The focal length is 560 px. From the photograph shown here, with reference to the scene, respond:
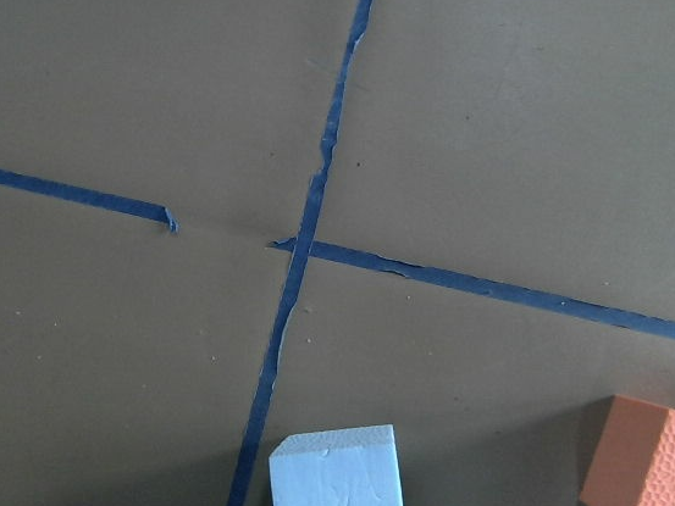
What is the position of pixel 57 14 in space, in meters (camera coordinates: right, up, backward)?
(-0.187, 0.160, -0.376)

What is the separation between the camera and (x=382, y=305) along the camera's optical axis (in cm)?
33.1

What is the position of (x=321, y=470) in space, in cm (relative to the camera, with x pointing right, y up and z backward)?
(-0.7, -10.0, -26.4)

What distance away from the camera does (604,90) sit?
1.109ft

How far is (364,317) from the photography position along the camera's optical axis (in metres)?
0.330

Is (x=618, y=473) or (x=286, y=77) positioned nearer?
(x=618, y=473)

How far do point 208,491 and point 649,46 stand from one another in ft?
1.224

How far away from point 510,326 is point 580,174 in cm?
10.0

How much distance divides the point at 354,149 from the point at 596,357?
0.606ft

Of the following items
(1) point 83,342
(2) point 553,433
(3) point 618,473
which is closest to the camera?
(3) point 618,473

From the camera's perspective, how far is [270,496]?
321mm

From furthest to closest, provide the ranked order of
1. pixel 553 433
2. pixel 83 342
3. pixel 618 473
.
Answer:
pixel 83 342
pixel 553 433
pixel 618 473

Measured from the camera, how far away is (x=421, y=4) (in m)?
0.356

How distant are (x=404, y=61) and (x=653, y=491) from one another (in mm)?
267

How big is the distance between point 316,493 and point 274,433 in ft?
0.224

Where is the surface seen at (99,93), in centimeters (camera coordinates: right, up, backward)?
(-15.4, 10.4, -36.5)

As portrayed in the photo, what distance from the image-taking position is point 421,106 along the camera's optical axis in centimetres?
34.6

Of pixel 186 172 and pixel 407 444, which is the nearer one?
pixel 407 444

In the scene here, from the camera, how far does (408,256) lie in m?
0.333

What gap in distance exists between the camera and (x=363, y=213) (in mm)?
339

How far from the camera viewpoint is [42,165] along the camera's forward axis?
1.186ft

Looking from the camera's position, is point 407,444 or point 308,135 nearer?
point 407,444

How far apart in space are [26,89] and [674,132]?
409mm
